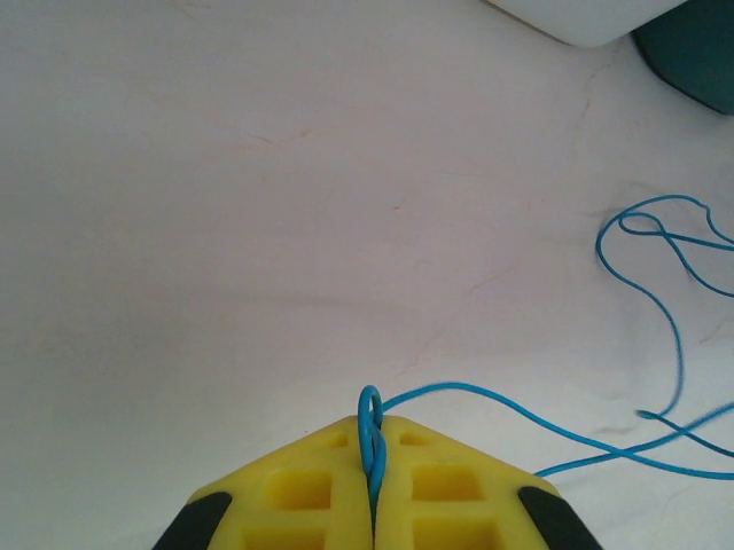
Along the camera's viewing axis, pixel <635, 529> is 8.0 in out.
Along the camera's viewing axis, pixel <51, 112> is 4.7 in out.
Along the camera's viewing axis, pixel <165, 170> is 5.2 in out.
Along the camera's viewing axis, pixel <694, 52> is 9.8 in out.
Along the camera's viewing axis, pixel <112, 450> is 4.5 in out.
Along the camera's viewing axis, pixel <188, 534> is 2.1 in out.
The real-world distance between pixel <165, 170> and pixel <694, 52> is approximately 11.2 in.
